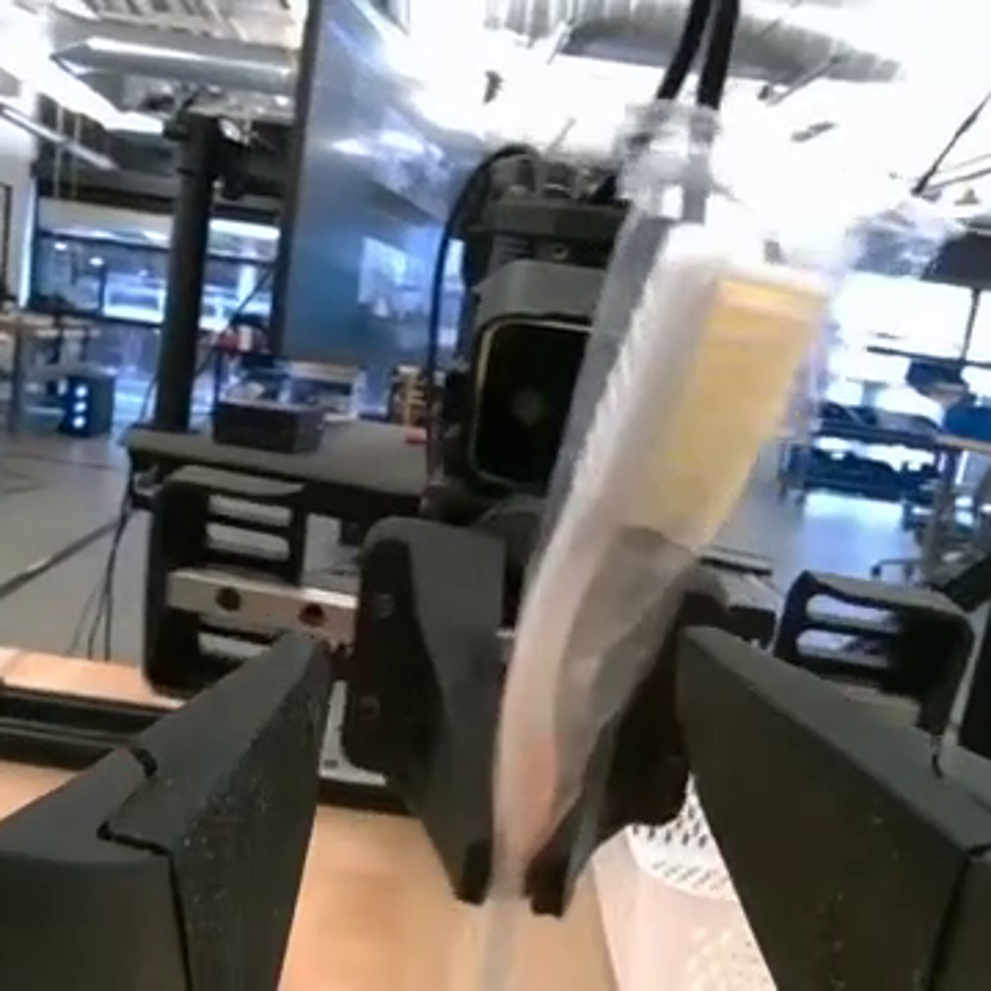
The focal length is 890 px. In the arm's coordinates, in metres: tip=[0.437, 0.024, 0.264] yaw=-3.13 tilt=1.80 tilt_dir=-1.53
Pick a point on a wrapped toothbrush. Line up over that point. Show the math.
Wrapped toothbrush: pixel (640, 496)
Where the gripper would land: (494, 659)
Gap right in the picture ≈ 0.012 m
Gap up in the picture ≈ -0.012 m, after correcting for the viewing angle (in raw pixels, the point is above the landing spot)
Picture right, in the arm's axes = (cos(yaw), sin(yaw)) = (cos(-3.13), sin(-3.13)) = (-1.000, -0.012)
Picture up, in the arm's axes = (-sin(yaw), cos(yaw)) = (0.012, -1.000)
Move = gap right * picture right + gap up * picture up = 0.012 * (-1.000, -0.012) + (-0.012) * (0.012, -1.000) = (-0.012, 0.012) m
Goal = tip + move = (0.437, 0.024) + (-0.012, 0.012) = (0.425, 0.036) m
Distance to move = sqrt((-0.012)^2 + 0.012^2) = 0.017 m
Already lined up (within 0.02 m)? 0.017 < 0.02, so yes
